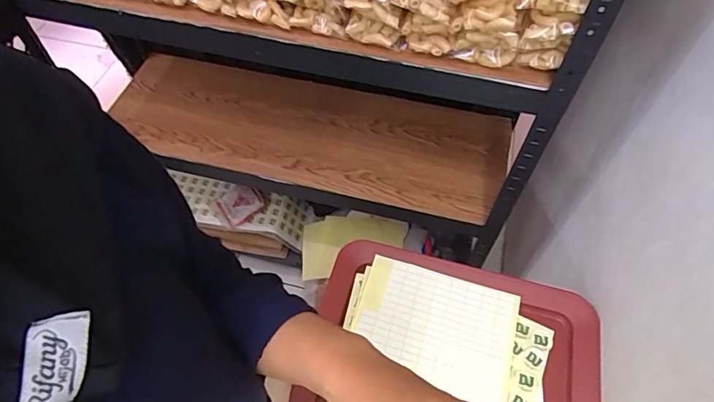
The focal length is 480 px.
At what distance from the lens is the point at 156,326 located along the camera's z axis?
9.12 inches

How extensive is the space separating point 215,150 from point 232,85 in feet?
0.693

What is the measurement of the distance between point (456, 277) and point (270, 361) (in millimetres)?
429

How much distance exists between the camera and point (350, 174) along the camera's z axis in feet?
3.369

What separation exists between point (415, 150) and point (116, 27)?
0.623 m

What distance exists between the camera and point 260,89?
46.24 inches

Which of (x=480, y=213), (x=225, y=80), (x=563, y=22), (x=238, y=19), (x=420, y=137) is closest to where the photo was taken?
(x=563, y=22)

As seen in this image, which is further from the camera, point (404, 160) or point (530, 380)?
point (404, 160)

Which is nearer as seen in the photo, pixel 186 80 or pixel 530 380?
pixel 530 380

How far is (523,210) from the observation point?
1.236 meters

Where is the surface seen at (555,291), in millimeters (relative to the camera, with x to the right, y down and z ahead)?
(282, 129, 677)

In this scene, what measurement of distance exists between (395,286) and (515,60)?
1.168 feet

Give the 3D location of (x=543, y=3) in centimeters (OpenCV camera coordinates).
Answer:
(22.2, -23.5, 56.6)

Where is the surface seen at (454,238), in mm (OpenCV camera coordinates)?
(263, 102, 1289)

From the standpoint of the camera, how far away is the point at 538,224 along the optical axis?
4.044 feet

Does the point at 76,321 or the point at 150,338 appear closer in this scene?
the point at 76,321

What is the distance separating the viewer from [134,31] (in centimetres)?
75.8

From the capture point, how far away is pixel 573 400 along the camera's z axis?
61.0 centimetres

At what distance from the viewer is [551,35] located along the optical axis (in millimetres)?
590

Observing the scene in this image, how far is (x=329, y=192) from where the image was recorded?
1.009m

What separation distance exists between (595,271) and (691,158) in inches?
10.42

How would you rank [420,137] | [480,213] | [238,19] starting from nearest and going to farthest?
[238,19], [480,213], [420,137]

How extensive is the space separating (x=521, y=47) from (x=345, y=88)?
614 millimetres
